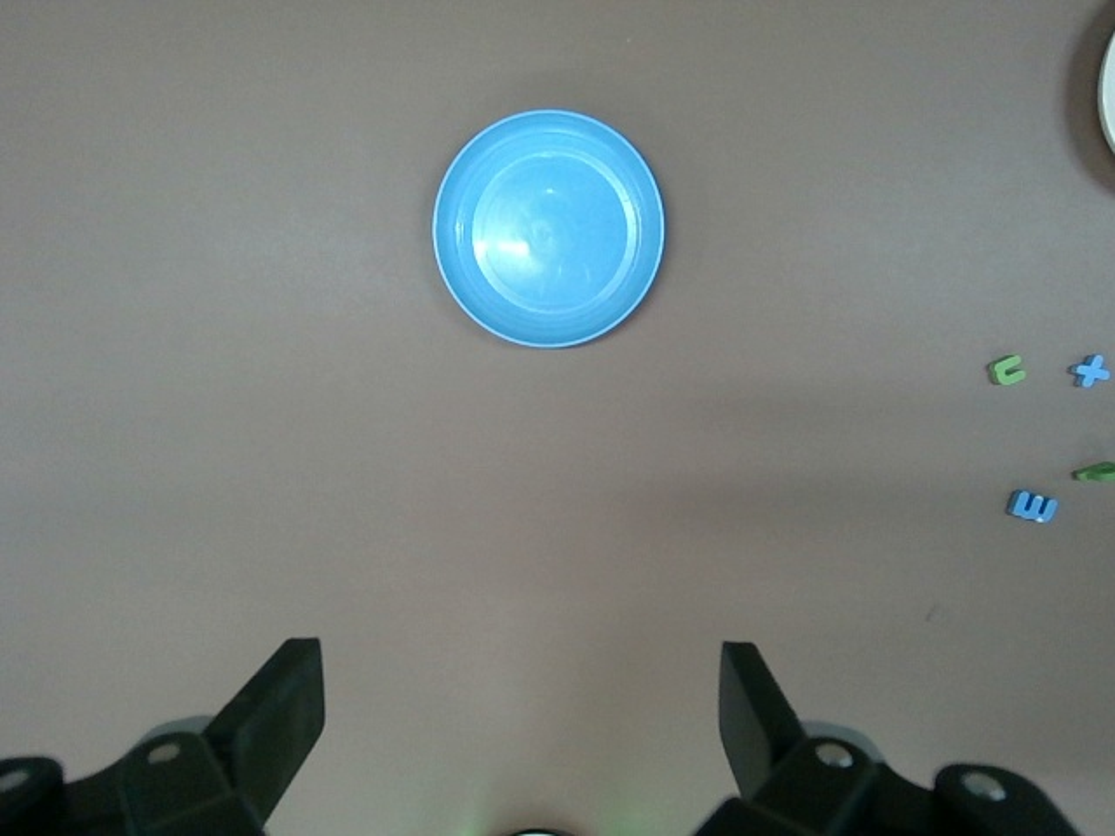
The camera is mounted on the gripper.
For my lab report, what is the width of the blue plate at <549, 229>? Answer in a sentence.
The width across the blue plate at <549, 229> works out to 204 mm.
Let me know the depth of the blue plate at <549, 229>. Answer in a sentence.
The blue plate at <549, 229> appears at a camera distance of 598 mm.
